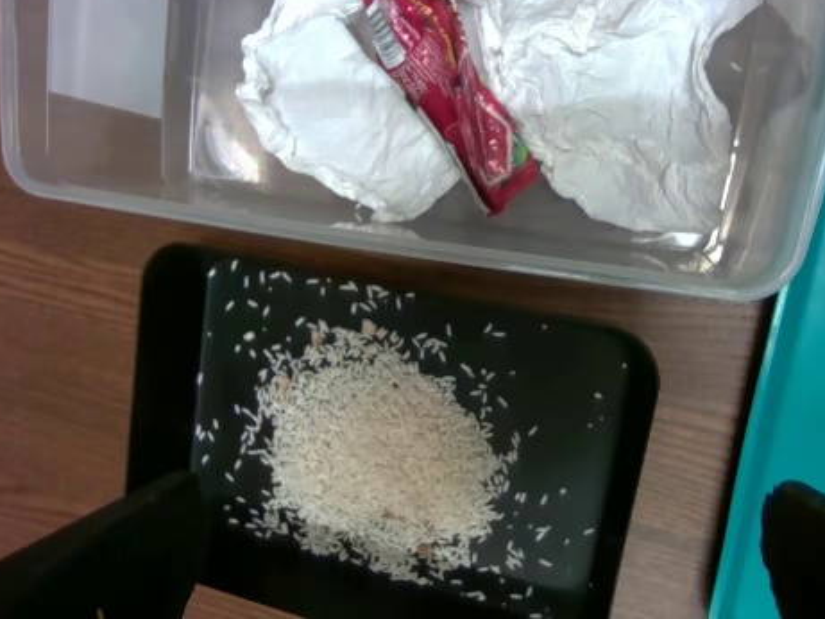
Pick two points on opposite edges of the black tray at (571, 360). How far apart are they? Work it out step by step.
Actual span ≈ 27.5 cm
Edges: (135, 408), (630, 506)
Span in the image = √((630 - 135)² + (506 - 408)²) = 505 px
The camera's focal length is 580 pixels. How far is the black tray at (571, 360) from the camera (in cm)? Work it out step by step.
Distance = focal length · actual span / span in the image = 580 · 27.5 / 505 = 31.6 cm
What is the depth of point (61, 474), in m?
0.39
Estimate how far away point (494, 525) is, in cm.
32.0
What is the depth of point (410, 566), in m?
0.33
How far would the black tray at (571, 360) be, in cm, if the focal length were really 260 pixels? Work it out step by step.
Distance = focal length · actual span / span in the image = 260 · 27.5 / 505 = 14.2 cm
